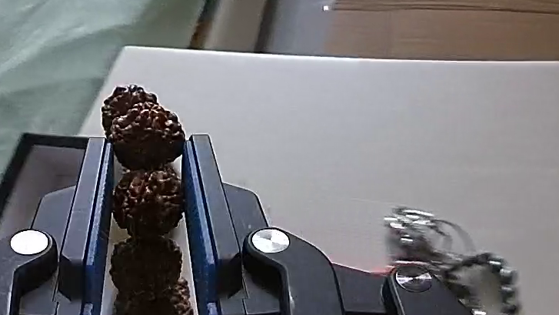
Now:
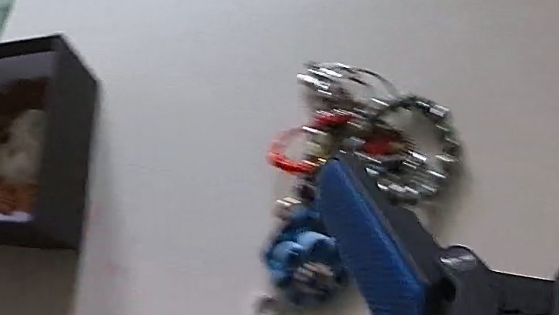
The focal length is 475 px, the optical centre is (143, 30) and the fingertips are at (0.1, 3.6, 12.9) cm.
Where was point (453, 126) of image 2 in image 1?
[516, 287]
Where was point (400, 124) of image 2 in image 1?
[469, 280]
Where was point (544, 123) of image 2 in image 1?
out of view
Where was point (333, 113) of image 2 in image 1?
[411, 263]
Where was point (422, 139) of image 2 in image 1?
[487, 296]
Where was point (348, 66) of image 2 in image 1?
[431, 215]
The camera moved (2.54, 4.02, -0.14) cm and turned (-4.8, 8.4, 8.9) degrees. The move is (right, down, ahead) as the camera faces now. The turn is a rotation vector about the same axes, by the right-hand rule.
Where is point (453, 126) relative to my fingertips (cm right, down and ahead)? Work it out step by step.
Match in image 1: (516, 287)
Lens distortion: too large to triangulate
Estimated depth ≈ 20.9 cm
Right of the camera ≈ 16.4 cm
Down from the camera ≈ 5.1 cm
Offset = (right, down, depth) - fingertips = (16.4, 5.1, 20.9) - (0.1, 3.6, 12.9) = (16.3, 1.5, 8.0) cm
Between the fingers? no
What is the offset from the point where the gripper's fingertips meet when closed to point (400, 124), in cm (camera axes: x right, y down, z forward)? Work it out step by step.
Match in image 1: (469, 280)
Lens distortion: too large to triangulate
Estimated depth ≈ 22.4 cm
Right of the camera ≈ 13.7 cm
Down from the camera ≈ 5.0 cm
Offset = (right, down, depth) - fingertips = (13.7, 5.0, 22.4) - (0.1, 3.6, 12.9) = (13.6, 1.4, 9.5) cm
Between the fingers? no
